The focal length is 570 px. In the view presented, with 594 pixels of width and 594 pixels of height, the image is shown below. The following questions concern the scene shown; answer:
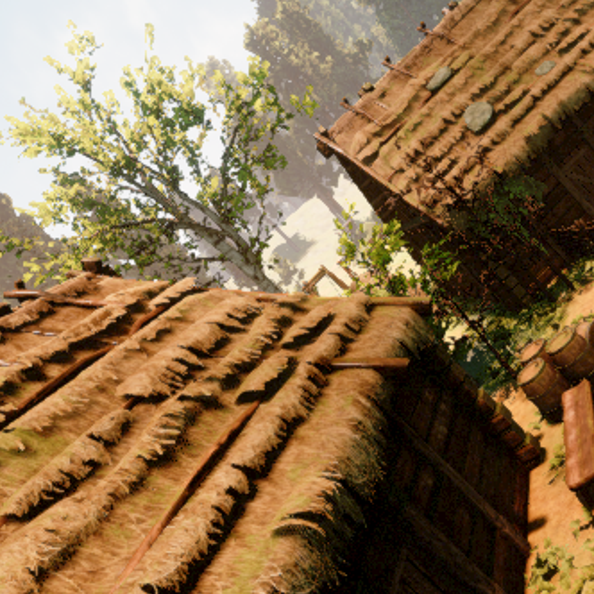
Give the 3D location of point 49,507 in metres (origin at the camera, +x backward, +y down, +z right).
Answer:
(-5.96, 2.01, -2.28)

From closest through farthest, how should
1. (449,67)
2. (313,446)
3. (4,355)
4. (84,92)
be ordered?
(313,446) → (4,355) → (449,67) → (84,92)

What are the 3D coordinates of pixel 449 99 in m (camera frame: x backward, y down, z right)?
(-17.10, -6.05, 4.76)

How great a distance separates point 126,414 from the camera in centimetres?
713

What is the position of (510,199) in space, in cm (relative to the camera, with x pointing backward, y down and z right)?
(-1532, -275, 605)

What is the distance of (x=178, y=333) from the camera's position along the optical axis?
8.98m

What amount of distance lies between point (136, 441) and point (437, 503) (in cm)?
370

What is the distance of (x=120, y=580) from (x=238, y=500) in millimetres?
1192

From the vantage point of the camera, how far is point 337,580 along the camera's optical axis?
5095mm

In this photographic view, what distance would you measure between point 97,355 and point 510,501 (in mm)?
6397

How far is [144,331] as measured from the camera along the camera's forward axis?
8.85 meters

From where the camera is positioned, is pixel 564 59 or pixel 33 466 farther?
pixel 564 59

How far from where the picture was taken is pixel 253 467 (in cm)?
589

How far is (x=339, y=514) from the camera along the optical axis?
5547 millimetres

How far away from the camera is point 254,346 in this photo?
830 cm

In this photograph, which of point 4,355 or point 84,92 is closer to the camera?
point 4,355

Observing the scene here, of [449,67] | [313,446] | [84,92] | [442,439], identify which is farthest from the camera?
[84,92]

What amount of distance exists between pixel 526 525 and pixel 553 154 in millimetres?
11107

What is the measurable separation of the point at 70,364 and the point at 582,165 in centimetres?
1397

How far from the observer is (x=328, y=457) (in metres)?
6.03

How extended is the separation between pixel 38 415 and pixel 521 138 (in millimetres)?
13308

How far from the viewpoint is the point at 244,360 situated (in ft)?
26.3

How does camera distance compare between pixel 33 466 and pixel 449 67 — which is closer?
pixel 33 466
